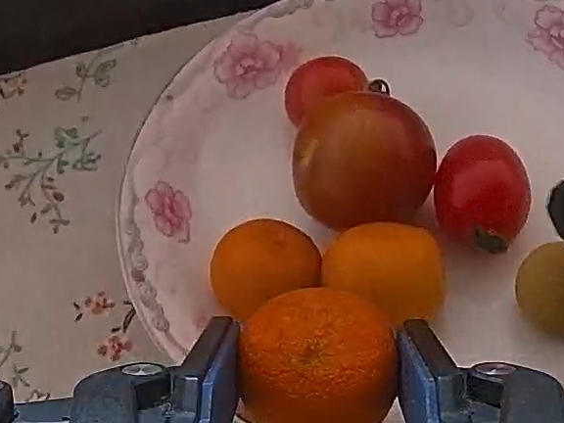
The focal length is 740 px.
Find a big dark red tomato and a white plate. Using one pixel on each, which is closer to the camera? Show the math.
Big dark red tomato: at (362, 159), depth ~ 20.5 cm
White plate: at (483, 26), depth ~ 26.2 cm
Depths: 20.5 < 26.2
Closer: big dark red tomato
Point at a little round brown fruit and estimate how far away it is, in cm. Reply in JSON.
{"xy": [561, 291], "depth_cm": 18.7}
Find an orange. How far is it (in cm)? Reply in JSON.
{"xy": [318, 366], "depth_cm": 13.6}
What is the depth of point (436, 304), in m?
0.19
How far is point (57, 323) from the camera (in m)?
0.23
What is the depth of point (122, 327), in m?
0.22
